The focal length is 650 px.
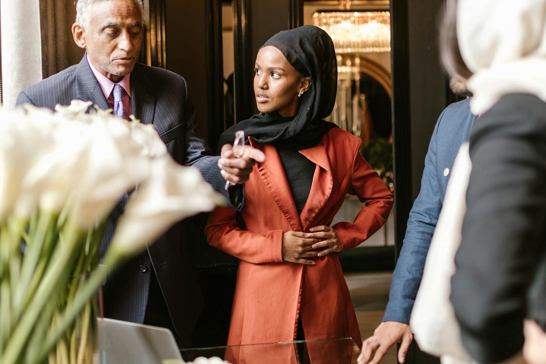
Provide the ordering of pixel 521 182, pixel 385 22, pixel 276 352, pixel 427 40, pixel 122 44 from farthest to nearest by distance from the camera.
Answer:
pixel 385 22, pixel 427 40, pixel 122 44, pixel 276 352, pixel 521 182

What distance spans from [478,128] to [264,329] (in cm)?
129

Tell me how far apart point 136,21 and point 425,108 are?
1972 millimetres

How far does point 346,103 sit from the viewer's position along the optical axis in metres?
9.07

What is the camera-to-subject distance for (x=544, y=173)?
0.78 metres

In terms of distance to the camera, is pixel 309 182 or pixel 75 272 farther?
pixel 309 182

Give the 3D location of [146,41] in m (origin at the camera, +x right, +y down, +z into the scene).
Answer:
(-0.64, -0.72, 3.27)

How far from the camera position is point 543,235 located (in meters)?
0.80

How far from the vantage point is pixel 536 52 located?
840mm

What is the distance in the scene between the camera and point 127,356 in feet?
3.63

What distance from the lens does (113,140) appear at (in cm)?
67

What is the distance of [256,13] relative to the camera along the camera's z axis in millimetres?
3347

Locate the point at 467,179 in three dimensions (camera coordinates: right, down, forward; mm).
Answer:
(281, -3, 925)

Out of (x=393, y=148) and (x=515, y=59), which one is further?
(x=393, y=148)

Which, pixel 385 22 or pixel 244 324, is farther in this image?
pixel 385 22

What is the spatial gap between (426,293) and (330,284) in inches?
43.3

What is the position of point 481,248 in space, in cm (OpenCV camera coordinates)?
(25, 8, 78)

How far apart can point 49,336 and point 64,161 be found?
239 mm

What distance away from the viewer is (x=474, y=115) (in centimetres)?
154

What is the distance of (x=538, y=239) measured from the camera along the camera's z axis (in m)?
0.78

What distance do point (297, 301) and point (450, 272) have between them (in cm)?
110

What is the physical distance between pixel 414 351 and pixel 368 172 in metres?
1.25

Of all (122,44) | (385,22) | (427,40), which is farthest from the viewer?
(385,22)
